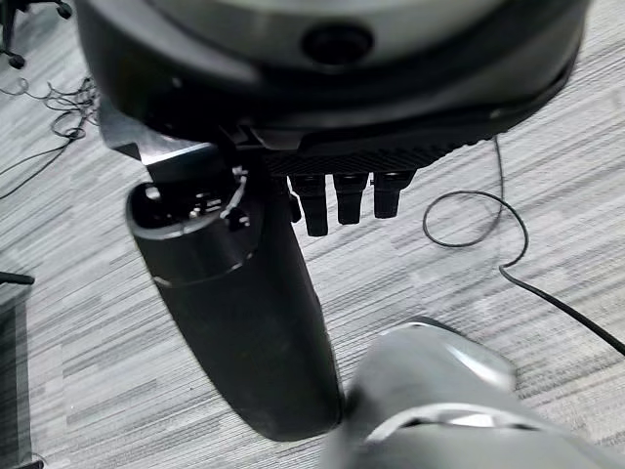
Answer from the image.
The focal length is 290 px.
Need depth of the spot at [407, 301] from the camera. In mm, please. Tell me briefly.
Somewhere near 622 mm.
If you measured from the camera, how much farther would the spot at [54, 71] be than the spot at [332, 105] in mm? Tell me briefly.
1340 mm, approximately.
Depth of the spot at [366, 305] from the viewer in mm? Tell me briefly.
Looks like 647 mm.
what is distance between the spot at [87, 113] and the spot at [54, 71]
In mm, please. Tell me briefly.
roughly 474 mm
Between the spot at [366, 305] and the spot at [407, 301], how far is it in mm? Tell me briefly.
They're about 87 mm apart.
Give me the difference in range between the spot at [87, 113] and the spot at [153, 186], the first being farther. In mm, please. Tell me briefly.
Roughly 1134 mm.
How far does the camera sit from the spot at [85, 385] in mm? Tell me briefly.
Roughly 831 mm.
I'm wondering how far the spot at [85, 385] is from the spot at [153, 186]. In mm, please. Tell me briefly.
Roughly 1066 mm.
